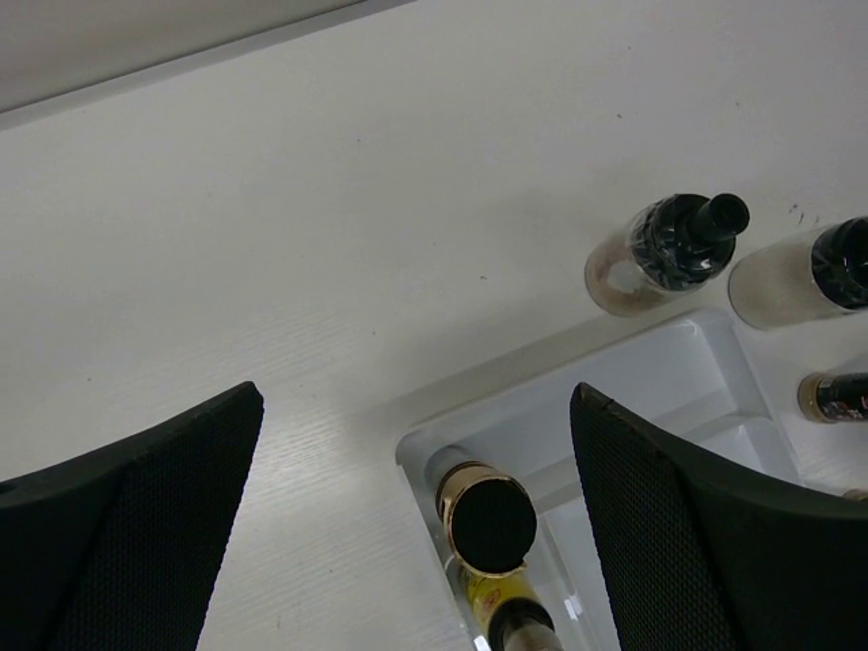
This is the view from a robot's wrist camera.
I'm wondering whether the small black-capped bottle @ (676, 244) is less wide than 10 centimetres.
yes
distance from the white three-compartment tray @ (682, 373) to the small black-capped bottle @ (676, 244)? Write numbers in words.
fourteen centimetres
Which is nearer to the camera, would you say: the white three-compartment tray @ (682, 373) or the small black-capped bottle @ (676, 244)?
the small black-capped bottle
